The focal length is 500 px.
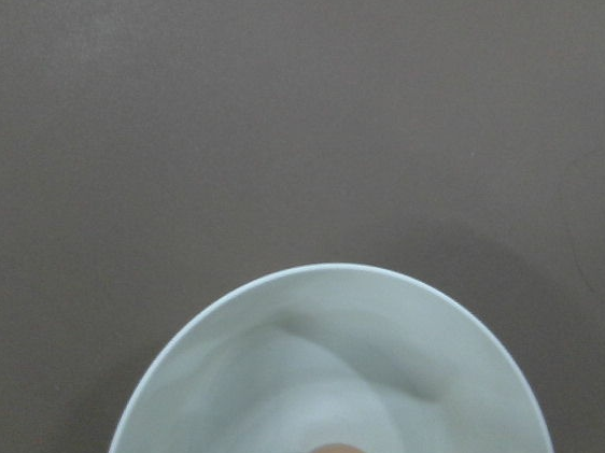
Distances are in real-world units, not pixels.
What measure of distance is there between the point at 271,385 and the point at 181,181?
0.079 m

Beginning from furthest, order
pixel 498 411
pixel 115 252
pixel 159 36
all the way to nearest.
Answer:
pixel 159 36
pixel 115 252
pixel 498 411

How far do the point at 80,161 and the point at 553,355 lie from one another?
0.622 ft

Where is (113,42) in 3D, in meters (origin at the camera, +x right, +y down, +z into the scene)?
(-0.073, -0.071, 0.193)

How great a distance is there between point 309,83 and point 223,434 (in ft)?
0.437

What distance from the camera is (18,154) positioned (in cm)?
17.8

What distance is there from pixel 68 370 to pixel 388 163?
0.136 m

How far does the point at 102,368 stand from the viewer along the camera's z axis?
16.6cm

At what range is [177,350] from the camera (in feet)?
0.447

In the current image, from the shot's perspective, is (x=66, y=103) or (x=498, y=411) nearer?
(x=498, y=411)

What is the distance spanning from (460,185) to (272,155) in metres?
0.076

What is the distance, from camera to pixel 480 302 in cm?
19.0

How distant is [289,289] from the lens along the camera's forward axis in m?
0.151

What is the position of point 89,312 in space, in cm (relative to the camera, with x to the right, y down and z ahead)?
(-7.1, 2.9, 16.9)

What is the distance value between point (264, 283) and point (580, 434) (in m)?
0.136

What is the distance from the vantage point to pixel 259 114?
0.637ft

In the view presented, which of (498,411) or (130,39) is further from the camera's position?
(130,39)

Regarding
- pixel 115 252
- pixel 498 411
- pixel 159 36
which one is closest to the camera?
pixel 498 411

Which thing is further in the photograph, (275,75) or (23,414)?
(275,75)

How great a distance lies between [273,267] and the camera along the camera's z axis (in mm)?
182

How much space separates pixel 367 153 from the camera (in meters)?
0.197

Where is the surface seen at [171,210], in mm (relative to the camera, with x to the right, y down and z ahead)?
(-47, -6, 181)

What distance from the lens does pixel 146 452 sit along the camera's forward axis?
0.457 feet
